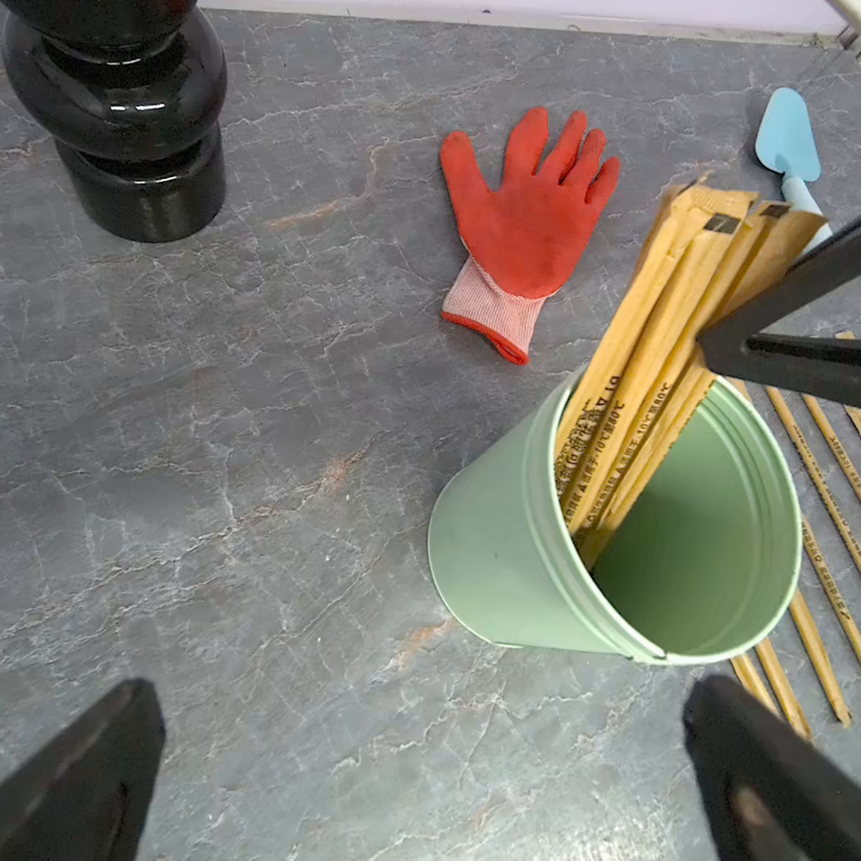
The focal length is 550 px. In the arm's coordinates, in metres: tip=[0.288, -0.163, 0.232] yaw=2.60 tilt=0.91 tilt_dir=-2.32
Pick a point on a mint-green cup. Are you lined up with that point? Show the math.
Mint-green cup: pixel (724, 526)
Where the gripper would land if lowered straight down: (310, 677)
Gap right in the picture: about 0.162 m
Gap up in the picture: about 0.055 m
Picture right, in the arm's axes = (cos(yaw), sin(yaw)) = (cos(2.60), sin(2.60)) = (-0.857, 0.516)
Picture up, in the arm's axes = (-sin(yaw), cos(yaw)) = (-0.516, -0.857)
Move = gap right * picture right + gap up * picture up = 0.162 * (-0.857, 0.516) + 0.055 * (-0.516, -0.857) = (-0.167, 0.036) m
New position = tip + move = (0.288, -0.163) + (-0.167, 0.036) = (0.121, -0.127) m
Length of the move = sqrt((-0.167)^2 + 0.036^2) = 0.171 m
Lined up (within 0.02 m)? 0.171 >= 0.02, so no
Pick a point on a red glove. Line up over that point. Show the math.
Red glove: pixel (528, 225)
Where the gripper would land if lowered straight down: (310, 677)
Gap right in the picture: about 0.140 m
Gap up in the picture: about 0.286 m
Picture right, in the arm's axes = (cos(yaw), sin(yaw)) = (cos(2.60), sin(2.60)) = (-0.857, 0.516)
Picture up, in the arm's axes = (-sin(yaw), cos(yaw)) = (-0.516, -0.857)
Move = gap right * picture right + gap up * picture up = 0.140 * (-0.857, 0.516) + 0.286 * (-0.516, -0.857) = (-0.268, -0.173) m
New position = tip + move = (0.288, -0.163) + (-0.268, -0.173) = (0.020, -0.336) m
Length of the move = sqrt((-0.268)^2 + (-0.173)^2) = 0.319 m
Lined up already (within 0.02 m)? 0.319 >= 0.02, so no
